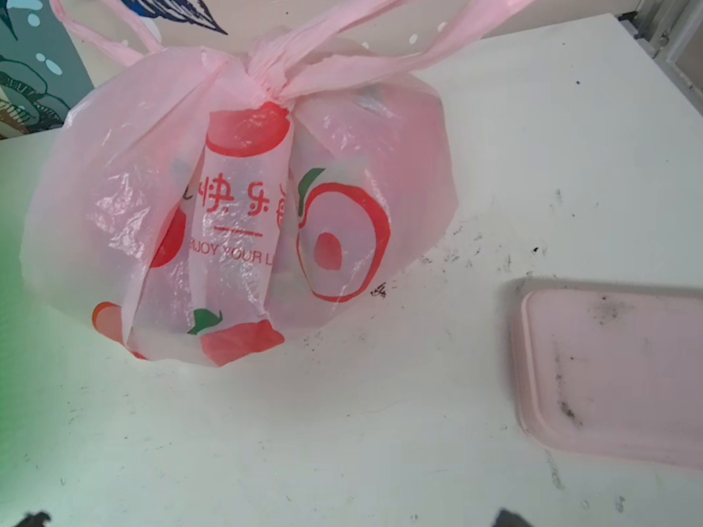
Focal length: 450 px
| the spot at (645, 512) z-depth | 26.6 cm |
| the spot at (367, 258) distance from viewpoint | 25.6 cm |
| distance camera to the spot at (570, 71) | 45.5 cm |
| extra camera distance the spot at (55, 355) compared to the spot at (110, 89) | 5.9 cm |
